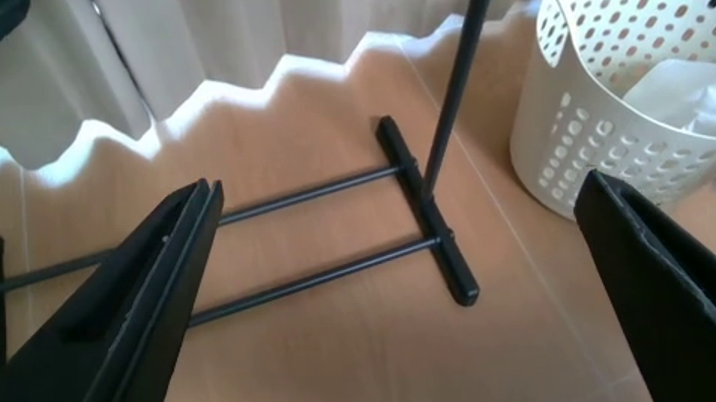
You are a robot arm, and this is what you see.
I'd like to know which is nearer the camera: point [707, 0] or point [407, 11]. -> Closer: point [707, 0]
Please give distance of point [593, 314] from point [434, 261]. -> That's roughly 289mm.
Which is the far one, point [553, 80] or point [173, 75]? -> Point [173, 75] lies farther out.
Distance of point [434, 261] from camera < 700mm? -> no
